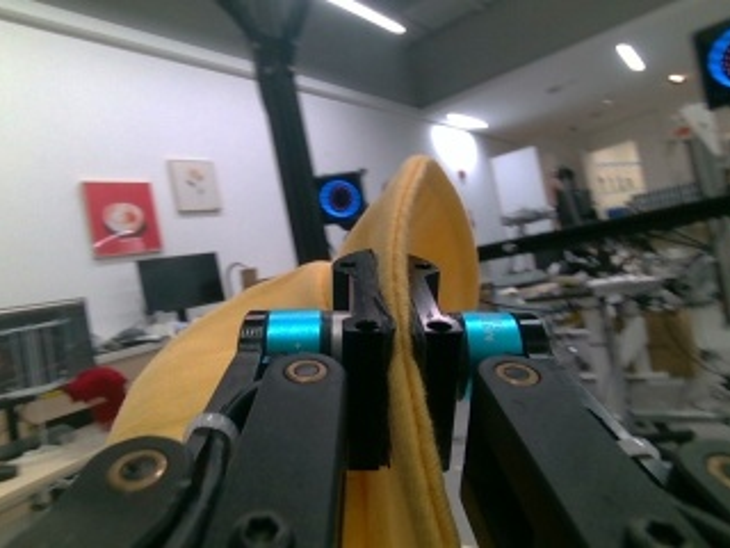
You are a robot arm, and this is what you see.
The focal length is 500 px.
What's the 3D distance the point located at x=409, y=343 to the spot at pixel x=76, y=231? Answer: around 353 centimetres
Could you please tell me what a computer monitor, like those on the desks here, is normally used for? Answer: Displaying a computer's output
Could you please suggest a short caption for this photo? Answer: Robot gripper holding yellow fabric
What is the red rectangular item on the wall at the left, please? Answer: A framed picture or poster
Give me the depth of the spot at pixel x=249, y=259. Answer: around 407 centimetres
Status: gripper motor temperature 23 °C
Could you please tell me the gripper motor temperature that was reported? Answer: The reported gripper motor temperature is 23 °C.
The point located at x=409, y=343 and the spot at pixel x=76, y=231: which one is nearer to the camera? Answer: the point located at x=409, y=343
